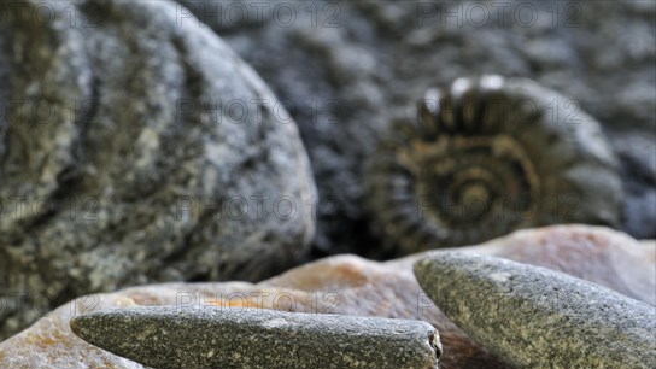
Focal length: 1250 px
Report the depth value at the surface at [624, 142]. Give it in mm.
226 millimetres
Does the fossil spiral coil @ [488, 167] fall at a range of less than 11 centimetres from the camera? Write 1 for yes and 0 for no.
0
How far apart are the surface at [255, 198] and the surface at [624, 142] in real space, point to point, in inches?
3.3 inches
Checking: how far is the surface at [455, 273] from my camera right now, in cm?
13.9 centimetres
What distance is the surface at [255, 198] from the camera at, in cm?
17.4 centimetres
